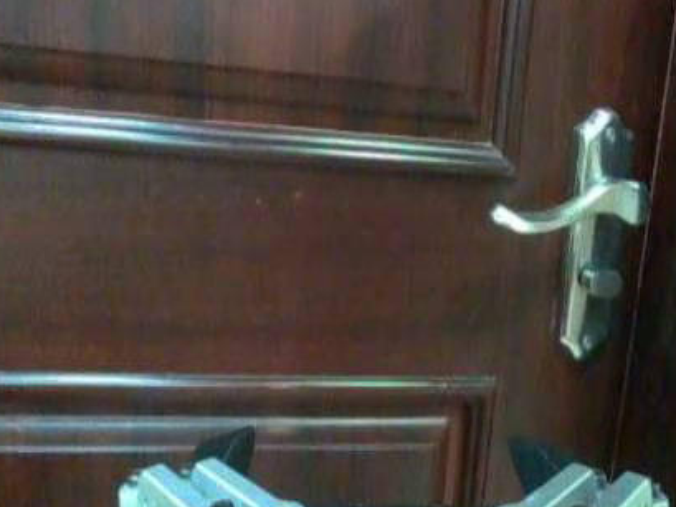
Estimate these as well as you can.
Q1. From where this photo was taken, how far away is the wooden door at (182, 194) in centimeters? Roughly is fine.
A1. 40 centimeters

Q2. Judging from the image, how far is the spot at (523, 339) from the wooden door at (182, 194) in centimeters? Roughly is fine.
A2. 28 centimeters

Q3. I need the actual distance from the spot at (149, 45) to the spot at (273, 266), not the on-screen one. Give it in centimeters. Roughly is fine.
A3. 14 centimeters

